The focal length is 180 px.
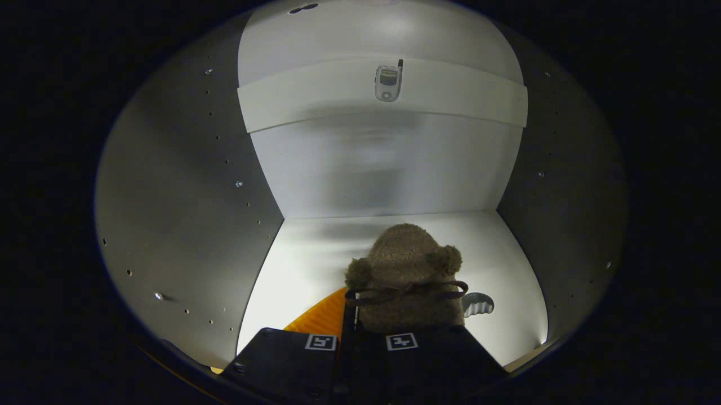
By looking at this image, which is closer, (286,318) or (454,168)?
(286,318)

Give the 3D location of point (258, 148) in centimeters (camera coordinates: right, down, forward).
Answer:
(-12.8, -8.4, 18.3)

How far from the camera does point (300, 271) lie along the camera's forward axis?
17.1 cm

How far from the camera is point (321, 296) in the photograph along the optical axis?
148 millimetres

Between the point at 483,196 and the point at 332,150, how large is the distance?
0.214 meters

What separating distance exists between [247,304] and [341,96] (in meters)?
0.258

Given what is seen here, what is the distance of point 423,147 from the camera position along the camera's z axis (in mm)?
183

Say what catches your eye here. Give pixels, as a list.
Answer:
- fuzzy brown shoe (408, 275)
- shoe cabinet (186, 214)

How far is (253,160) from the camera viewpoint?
18.2 cm

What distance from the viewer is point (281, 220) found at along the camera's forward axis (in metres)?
0.246

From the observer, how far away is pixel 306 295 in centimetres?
14.9

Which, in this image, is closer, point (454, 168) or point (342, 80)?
point (342, 80)

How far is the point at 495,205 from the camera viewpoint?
0.772ft

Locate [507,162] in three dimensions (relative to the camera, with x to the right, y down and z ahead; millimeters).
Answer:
(189, -73, 186)

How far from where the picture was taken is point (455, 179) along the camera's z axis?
0.688 ft

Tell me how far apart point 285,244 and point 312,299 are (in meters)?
0.092

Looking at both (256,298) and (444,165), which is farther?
(444,165)

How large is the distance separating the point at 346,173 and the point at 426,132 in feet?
0.339
